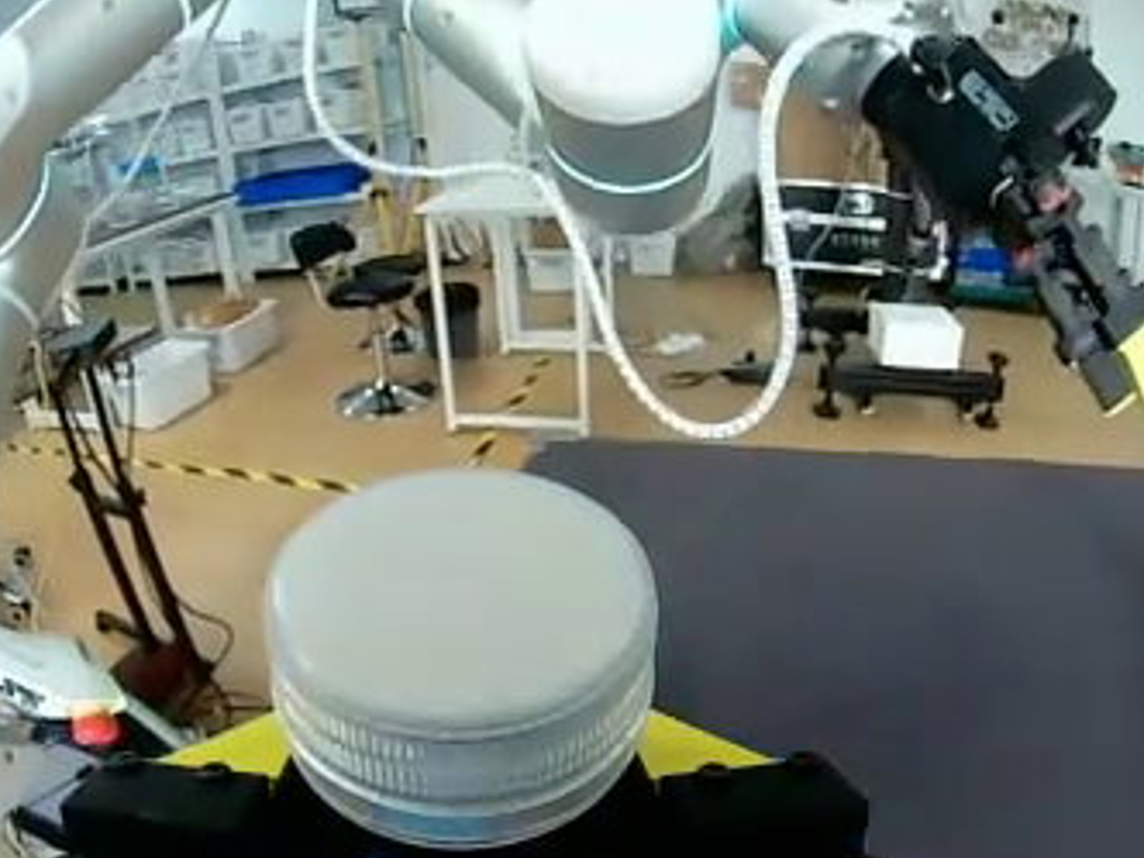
1. How about the cap at 463,615, does it exceed 0.078 m across? True or false?
False.
2. The cap at 463,615 — depth? Answer in a sentence.
I'd say 0.077 m.
